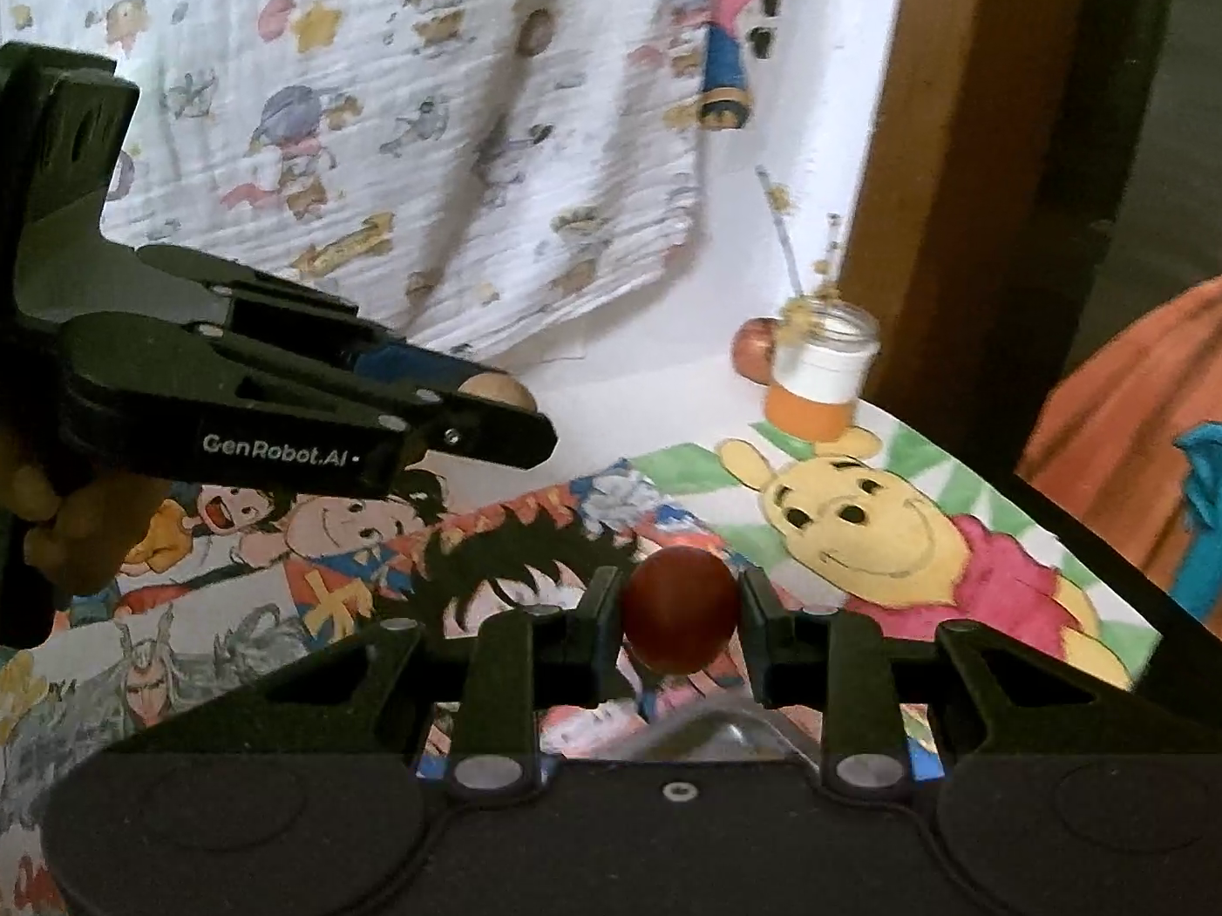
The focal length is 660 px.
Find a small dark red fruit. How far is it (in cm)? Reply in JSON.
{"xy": [678, 607], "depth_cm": 13.3}
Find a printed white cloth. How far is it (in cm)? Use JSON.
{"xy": [412, 71], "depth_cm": 32.8}
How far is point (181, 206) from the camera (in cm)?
28.7
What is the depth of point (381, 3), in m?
0.292
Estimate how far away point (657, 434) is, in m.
0.531
